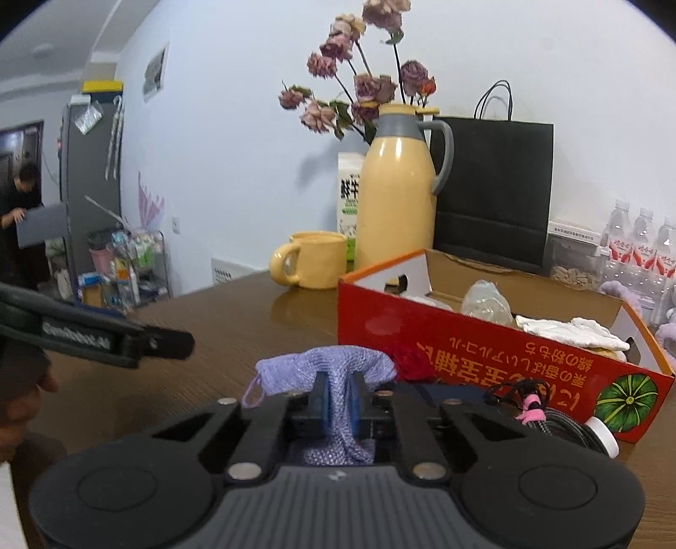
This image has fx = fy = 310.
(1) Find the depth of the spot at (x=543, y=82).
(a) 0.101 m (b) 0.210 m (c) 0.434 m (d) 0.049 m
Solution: (c) 0.434 m
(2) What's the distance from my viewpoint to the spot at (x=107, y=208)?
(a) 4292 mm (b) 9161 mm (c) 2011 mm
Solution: (c) 2011 mm
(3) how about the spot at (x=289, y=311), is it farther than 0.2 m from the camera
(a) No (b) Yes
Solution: (b) Yes
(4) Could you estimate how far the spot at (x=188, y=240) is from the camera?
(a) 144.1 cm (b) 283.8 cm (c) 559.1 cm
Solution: (a) 144.1 cm
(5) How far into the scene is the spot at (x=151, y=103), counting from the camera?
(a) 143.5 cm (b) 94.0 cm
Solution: (a) 143.5 cm
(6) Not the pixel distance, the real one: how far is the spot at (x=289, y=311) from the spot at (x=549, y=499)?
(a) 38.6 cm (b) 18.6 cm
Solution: (a) 38.6 cm
